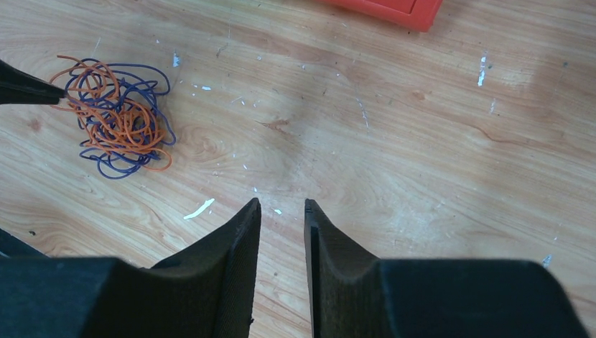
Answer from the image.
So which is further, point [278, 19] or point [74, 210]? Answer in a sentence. My answer is point [74, 210].
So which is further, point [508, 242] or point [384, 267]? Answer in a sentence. My answer is point [508, 242].
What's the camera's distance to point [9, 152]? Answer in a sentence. It's about 32.2 centimetres away.
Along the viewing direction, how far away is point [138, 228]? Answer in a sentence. It's roughly 28.2 centimetres from the lens.
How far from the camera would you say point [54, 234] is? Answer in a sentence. It's 30.4 centimetres away.
